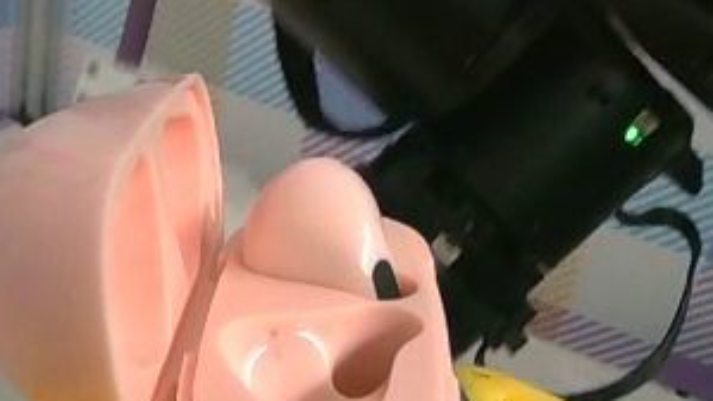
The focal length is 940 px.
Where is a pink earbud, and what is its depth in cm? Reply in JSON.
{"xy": [311, 230], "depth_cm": 8.2}
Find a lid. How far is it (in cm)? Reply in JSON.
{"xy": [94, 223], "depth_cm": 6.4}
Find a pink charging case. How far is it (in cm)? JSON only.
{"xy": [110, 299], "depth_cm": 6.3}
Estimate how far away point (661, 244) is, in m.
0.748
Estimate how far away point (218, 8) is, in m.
0.858
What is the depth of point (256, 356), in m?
0.071
